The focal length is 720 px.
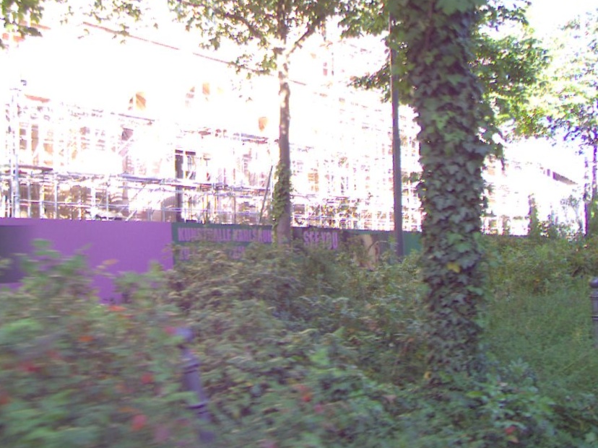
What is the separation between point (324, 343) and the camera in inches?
273

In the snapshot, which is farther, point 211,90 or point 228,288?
point 211,90

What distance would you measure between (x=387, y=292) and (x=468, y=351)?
35.2 inches

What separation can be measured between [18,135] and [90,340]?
15251 millimetres

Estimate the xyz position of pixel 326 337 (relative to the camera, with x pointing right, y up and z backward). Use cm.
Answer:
(26, -112, -752)

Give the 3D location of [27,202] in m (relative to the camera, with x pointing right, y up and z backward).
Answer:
(-8.15, 0.65, -20.62)

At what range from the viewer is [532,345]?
6.06 meters

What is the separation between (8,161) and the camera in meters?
19.0

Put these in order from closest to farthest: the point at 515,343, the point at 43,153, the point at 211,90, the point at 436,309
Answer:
the point at 436,309 < the point at 515,343 < the point at 43,153 < the point at 211,90

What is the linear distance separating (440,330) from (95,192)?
20302 millimetres

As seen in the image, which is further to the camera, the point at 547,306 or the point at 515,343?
the point at 547,306

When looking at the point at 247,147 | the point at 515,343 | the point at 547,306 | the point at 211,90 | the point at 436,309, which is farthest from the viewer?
the point at 247,147

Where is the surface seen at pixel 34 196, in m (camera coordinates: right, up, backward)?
(-8.86, 0.91, -22.98)

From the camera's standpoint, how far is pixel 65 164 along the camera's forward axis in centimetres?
1981

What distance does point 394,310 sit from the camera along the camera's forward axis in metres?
6.54

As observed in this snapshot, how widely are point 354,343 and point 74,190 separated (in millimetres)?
19138

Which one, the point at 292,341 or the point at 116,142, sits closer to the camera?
the point at 292,341

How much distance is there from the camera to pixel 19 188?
2099cm

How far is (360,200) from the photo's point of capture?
34.9ft

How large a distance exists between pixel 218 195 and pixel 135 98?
15.7ft

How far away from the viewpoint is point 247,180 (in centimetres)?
3057

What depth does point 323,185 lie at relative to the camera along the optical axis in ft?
127

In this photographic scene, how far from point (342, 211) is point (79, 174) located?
1438cm
